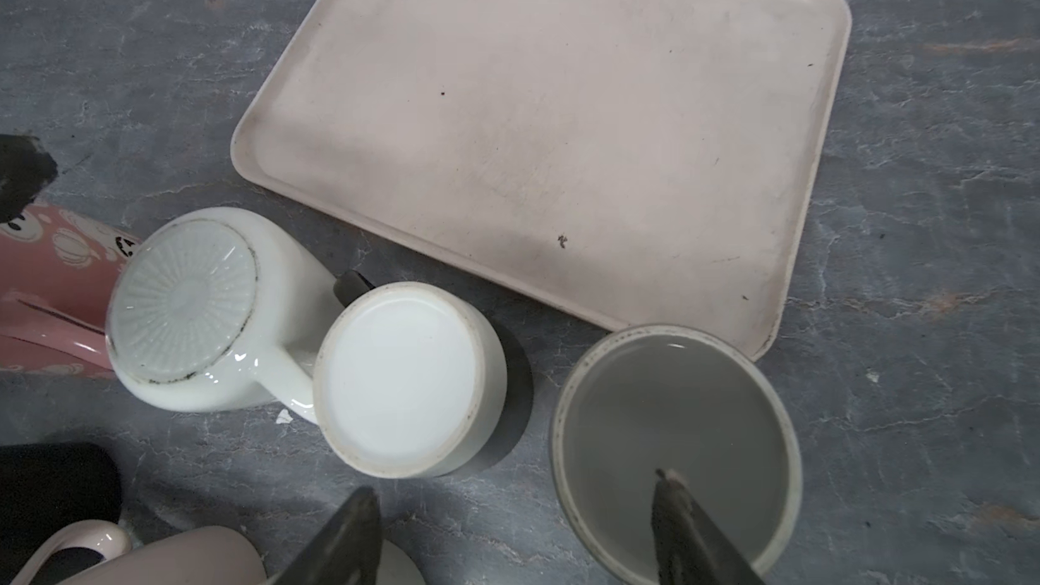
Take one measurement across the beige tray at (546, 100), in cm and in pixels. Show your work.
Physical span ≈ 38.3 cm
Opposite edges: (285, 51), (812, 178)
Apparent span = sqrt((812 - 285)^2 + (178 - 51)^2) = 542 px
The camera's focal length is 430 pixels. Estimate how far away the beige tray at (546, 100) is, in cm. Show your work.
Distance from the camera = focal length * physical span / apparent span = 430 * 38.3 / 542 = 30.4 cm
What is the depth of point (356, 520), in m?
0.082
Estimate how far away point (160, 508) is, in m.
0.258
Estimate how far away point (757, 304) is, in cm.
24.8
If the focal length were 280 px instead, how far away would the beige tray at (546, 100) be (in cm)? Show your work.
Distance from the camera = focal length * physical span / apparent span = 280 * 38.3 / 542 = 19.8 cm
